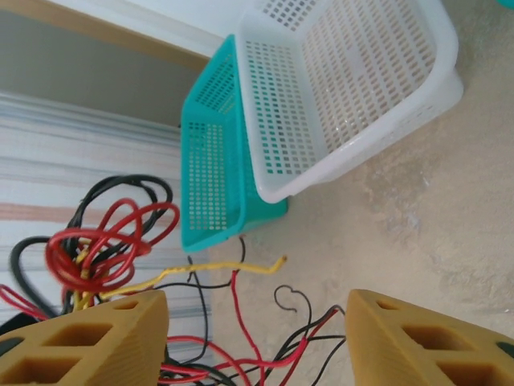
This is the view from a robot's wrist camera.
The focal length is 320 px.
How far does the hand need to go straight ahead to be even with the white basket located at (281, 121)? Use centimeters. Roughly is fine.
40

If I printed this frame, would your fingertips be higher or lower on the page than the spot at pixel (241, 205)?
lower

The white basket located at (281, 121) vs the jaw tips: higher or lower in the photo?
higher

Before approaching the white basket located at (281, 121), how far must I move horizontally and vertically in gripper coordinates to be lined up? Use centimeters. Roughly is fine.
right 3, down 5

